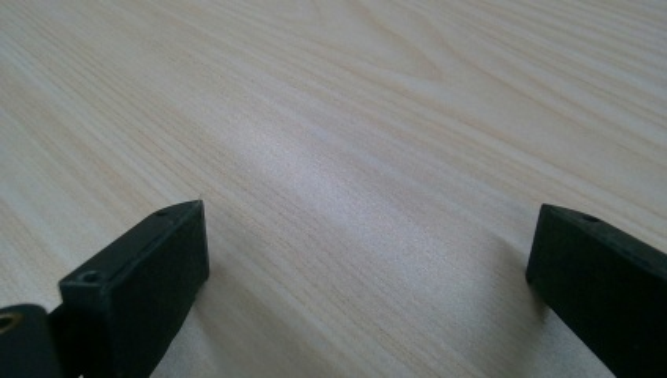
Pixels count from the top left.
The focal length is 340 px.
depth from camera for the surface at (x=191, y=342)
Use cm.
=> 9.0
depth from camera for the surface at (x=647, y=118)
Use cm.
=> 12.4
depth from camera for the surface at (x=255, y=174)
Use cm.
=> 11.4
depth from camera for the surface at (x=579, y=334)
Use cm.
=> 6.9
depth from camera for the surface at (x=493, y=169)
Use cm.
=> 11.5
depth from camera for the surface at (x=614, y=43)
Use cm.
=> 14.3
